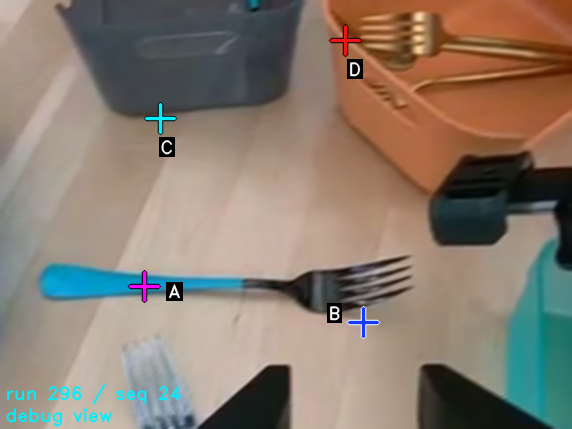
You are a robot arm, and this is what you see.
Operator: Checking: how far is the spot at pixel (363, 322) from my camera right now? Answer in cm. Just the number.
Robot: 35.1
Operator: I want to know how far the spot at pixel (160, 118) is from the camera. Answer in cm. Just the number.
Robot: 42.3
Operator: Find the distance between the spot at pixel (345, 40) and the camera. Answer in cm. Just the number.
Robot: 35.2
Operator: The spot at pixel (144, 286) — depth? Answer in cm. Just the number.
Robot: 35.6
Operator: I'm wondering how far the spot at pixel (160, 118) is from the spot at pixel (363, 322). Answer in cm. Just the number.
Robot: 18.7
